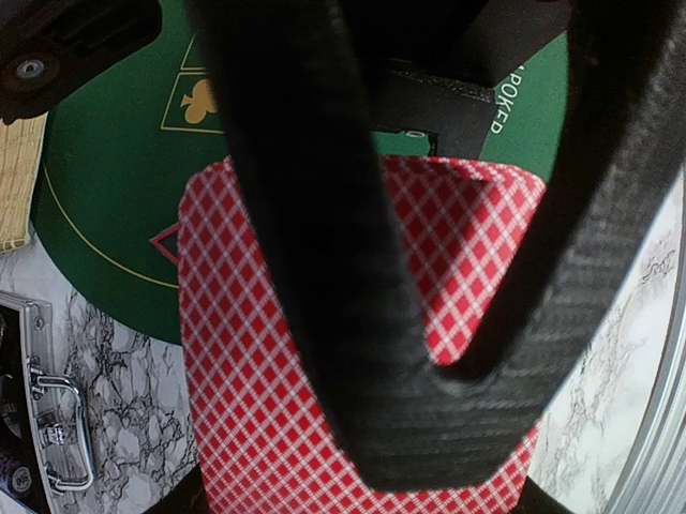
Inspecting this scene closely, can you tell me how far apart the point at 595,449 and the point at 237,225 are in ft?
0.874

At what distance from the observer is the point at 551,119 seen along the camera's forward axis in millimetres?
190

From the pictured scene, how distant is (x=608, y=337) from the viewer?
0.188 meters

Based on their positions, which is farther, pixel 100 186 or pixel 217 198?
pixel 100 186

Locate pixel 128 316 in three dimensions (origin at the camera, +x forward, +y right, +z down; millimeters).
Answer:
(210, -148, 35)

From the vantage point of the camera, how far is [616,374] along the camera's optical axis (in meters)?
0.187

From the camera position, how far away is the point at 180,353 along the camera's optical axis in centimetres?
20.8

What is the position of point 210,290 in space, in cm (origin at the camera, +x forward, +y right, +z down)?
(5.4, -2.2, 0.4)

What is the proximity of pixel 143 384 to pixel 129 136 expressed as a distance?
0.567 ft

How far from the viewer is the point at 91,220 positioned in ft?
0.699

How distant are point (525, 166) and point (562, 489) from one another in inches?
8.68

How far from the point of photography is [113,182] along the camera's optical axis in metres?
0.212

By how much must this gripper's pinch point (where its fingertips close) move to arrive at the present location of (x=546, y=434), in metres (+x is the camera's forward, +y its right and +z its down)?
(0.098, 0.125, 0.056)

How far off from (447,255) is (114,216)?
0.785 ft

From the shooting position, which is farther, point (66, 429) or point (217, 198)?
point (66, 429)

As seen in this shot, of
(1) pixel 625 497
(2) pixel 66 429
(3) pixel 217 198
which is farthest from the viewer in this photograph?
(2) pixel 66 429

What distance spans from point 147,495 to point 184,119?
0.279 m

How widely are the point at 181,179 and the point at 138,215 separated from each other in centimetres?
4.0

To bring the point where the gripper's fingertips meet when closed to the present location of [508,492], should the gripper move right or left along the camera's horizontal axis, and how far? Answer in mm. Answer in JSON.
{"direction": "right", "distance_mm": 30}

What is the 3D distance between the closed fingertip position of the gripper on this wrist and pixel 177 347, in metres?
0.160

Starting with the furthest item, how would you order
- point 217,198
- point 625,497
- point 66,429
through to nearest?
1. point 66,429
2. point 625,497
3. point 217,198

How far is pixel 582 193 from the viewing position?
28mm

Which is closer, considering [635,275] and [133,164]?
[635,275]

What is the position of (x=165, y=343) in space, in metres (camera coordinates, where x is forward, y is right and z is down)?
(0.209, -0.119, 0.051)

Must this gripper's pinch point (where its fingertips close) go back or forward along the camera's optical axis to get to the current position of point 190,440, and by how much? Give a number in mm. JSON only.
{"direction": "forward", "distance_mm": 115}

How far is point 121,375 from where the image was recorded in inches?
8.36

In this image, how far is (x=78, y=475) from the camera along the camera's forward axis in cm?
21.6
